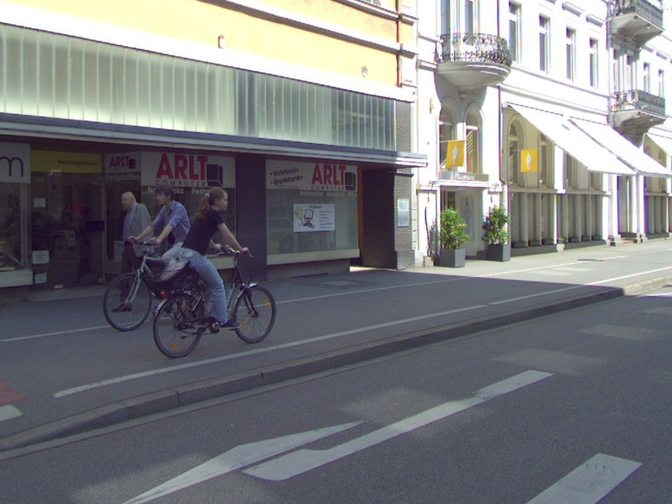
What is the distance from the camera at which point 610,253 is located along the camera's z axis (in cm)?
2361

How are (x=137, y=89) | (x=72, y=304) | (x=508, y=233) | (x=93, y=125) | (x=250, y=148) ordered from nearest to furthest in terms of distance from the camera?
1. (x=93, y=125)
2. (x=72, y=304)
3. (x=137, y=89)
4. (x=250, y=148)
5. (x=508, y=233)

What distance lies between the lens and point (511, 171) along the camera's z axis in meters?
21.9

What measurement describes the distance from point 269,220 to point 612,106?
69.2ft

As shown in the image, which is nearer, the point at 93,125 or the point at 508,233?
the point at 93,125

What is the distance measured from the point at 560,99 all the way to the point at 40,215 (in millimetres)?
19260

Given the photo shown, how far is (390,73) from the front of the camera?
1658 centimetres

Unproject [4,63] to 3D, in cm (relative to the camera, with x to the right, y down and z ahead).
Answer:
(-547, -300, 939)

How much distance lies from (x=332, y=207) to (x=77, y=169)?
6094mm

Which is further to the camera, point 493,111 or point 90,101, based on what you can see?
point 493,111

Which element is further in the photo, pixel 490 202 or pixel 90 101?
pixel 490 202

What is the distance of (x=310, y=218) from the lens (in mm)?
14143

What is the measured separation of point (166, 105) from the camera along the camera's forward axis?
466 inches

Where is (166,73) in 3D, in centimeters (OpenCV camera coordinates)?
(-335, -343, 1184)

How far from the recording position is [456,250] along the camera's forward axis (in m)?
17.9

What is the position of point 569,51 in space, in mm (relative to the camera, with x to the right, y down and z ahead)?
(9125, -7719, 26281)

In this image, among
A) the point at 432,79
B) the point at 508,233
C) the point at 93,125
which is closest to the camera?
the point at 93,125

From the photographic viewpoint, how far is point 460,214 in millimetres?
17974

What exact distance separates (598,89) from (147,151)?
22.5 meters

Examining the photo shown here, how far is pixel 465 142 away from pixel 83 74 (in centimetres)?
1043

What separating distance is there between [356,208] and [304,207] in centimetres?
425

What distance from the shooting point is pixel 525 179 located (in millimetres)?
22916

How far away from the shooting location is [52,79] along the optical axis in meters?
10.0
